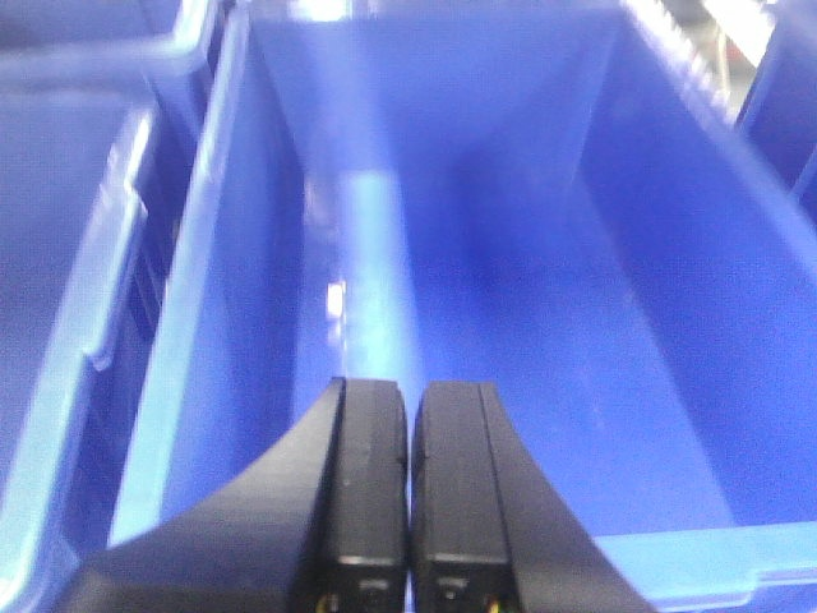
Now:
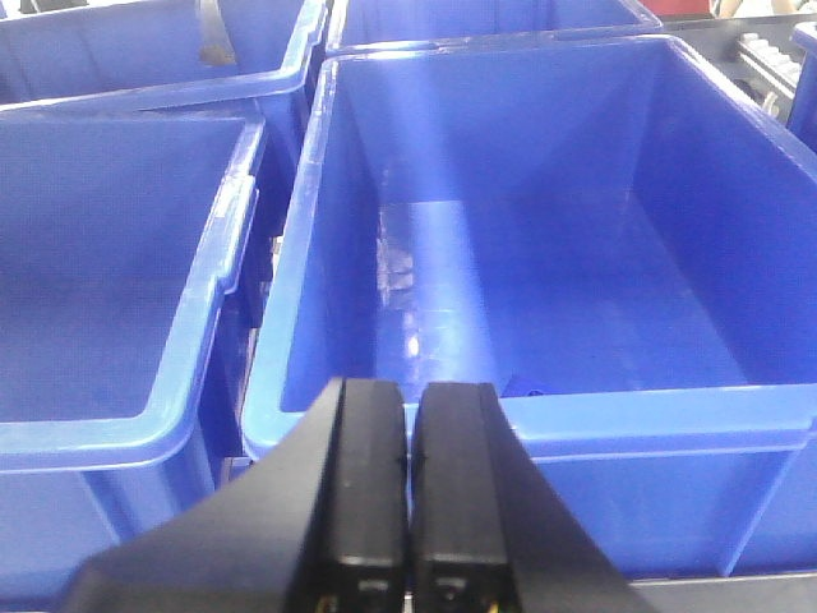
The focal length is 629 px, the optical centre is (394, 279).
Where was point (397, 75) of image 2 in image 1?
[321, 36]
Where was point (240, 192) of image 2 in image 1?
[121, 213]
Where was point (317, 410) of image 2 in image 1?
on the gripper
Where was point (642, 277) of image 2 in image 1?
[584, 277]
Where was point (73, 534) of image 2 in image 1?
out of view
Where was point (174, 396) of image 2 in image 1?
[20, 546]
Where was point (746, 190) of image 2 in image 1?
[702, 207]
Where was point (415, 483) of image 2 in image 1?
on the gripper
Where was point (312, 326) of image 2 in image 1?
[206, 407]
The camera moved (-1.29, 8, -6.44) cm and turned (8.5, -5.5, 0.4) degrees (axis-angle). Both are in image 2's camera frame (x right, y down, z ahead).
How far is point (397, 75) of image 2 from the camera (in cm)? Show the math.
In image 1: (321, 36)
Lens distortion: small
With the camera's turn undone = (321, 36) rotated by (-8.5, 5.5, -0.4) degrees = (382, 140)
Disparity in y = 140 - 75 = 65 px
Pixels from centre = 140 - 279 = -139 px
Depth = (focal length · move down - pixels from centre · move ahead) / disparity = (629 · 8 - (-139) · (-6.44)) / 65 = (5032 - 895.16) / 65 = 4136.84 / 65 = 63.6 cm
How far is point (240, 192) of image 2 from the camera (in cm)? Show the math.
In image 1: (121, 213)
Lens distortion: small
With the camera's turn undone = (121, 213) rotated by (-8.5, 5.5, -0.4) degrees = (191, 309)
Disparity in y = 309 - 192 = 117 px
Pixels from centre = 309 - 279 = 30 px
Depth = (focal length · move down - pixels from centre · move ahead) / disparity = (629 · 8 - 30 · (-6.44)) / 117 = (5032 - (-193.2)) / 117 = 5225.2 / 117 = 44.7 cm
